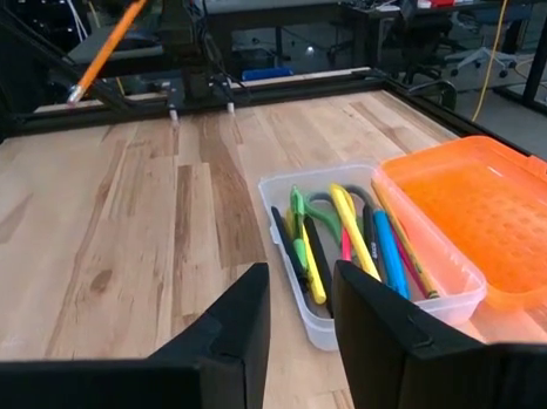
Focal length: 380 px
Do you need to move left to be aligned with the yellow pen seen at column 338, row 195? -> Nope.
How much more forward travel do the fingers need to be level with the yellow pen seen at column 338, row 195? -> 0.265 m.
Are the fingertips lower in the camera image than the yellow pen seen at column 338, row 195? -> Yep.
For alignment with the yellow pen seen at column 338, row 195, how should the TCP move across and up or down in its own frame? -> Right: 0.065 m and down: 0.061 m.
